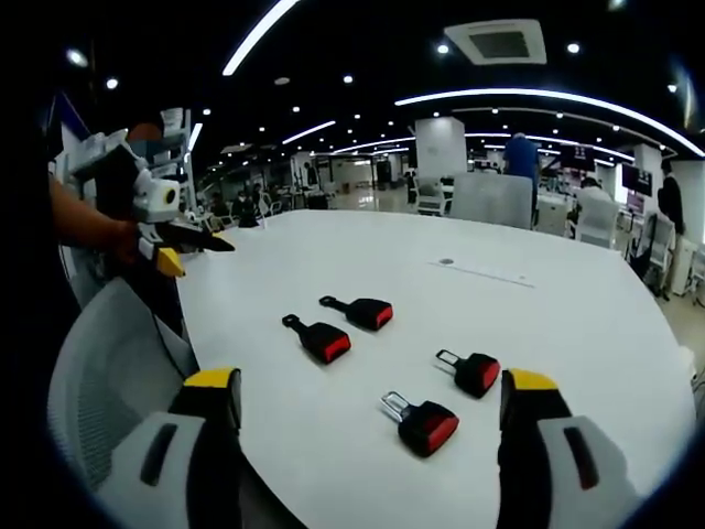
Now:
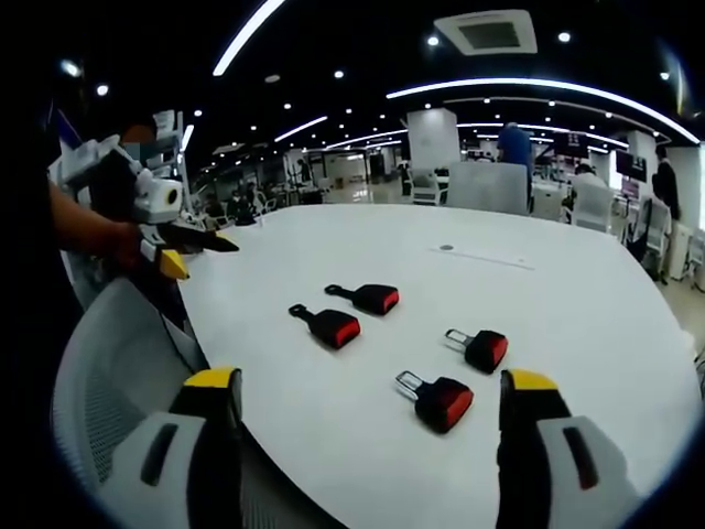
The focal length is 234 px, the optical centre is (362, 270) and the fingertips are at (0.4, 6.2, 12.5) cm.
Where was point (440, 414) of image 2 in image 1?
[423, 439]
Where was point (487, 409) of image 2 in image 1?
[473, 433]
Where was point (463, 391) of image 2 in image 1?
[448, 417]
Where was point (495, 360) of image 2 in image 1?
[485, 386]
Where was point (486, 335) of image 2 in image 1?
[478, 359]
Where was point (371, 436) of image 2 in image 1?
[353, 456]
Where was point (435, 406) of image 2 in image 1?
[419, 429]
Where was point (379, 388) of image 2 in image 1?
[365, 407]
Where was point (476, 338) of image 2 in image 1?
[467, 361]
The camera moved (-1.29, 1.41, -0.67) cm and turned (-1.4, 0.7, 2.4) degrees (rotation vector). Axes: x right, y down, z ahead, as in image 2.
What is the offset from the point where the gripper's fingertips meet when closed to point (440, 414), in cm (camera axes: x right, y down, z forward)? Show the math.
Match in image 1: (423, 439)
Lens distortion: large, but it has little effect on this depth
Corrected for the turn = (423, 439) rotated by (1.4, -0.7, -2.4) degrees = (426, 427)
Parallax in x = 426 - 440 = -14 px
Pixels from centre = 426 - 362 = 64 px
Depth = (focal length * move right - pixels from centre * move ahead) / parallax = (234 * (-1.29) - 64 * (-0.67)) / (-14) = (-301.86 - (-42.88)) / (-14) = -258.98 / (-14) = 18.5 cm
Right of the camera ≈ 7.5 cm
Down from the camera ≈ 13.9 cm
Offset = (right, down, depth) - fingertips = (7.5, 13.9, 18.5) - (0.4, 6.2, 12.5) = (7.1, 7.7, 6.0) cm
If I closed now, would that point be between the fingertips? no
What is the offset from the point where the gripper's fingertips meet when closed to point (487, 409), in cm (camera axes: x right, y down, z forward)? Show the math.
Match in image 1: (473, 433)
Lens distortion: too large to triangulate
Estimated depth ≈ 19.0 cm
Right of the camera ≈ 13.3 cm
Down from the camera ≈ 14.8 cm
Offset = (right, down, depth) - fingertips = (13.3, 14.8, 19.0) - (0.4, 6.2, 12.5) = (12.9, 8.6, 6.5) cm
If I closed now, would that point be between the fingertips? no
